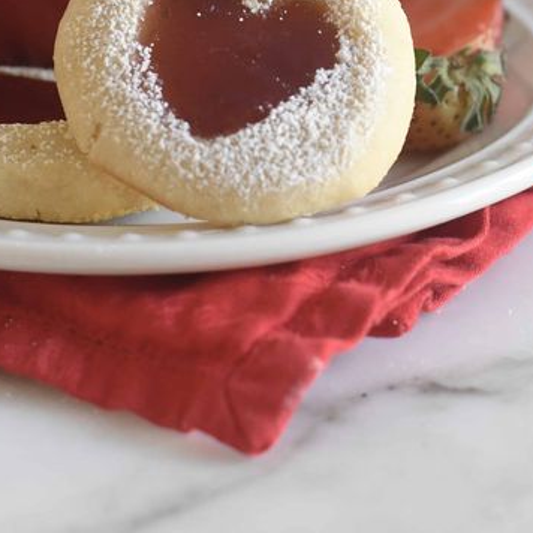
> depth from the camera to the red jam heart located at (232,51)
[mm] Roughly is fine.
377mm
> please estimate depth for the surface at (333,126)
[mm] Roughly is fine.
370mm
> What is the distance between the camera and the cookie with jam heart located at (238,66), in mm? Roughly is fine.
375mm
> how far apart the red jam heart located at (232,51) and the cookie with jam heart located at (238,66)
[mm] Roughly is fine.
3mm
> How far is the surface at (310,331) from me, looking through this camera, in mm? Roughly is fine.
361mm
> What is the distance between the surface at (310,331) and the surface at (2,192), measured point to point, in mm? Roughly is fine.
59mm
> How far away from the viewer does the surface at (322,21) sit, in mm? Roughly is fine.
383mm
